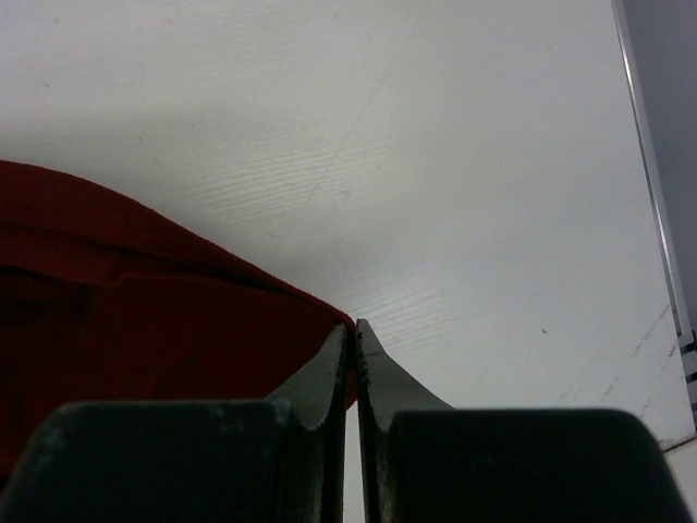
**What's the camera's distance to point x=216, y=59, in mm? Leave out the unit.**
292

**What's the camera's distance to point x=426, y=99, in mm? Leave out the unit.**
320

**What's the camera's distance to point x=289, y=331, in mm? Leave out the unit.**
296

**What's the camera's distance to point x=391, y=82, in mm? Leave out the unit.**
314

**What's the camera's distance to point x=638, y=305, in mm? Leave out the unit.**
367

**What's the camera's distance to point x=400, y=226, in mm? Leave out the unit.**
325

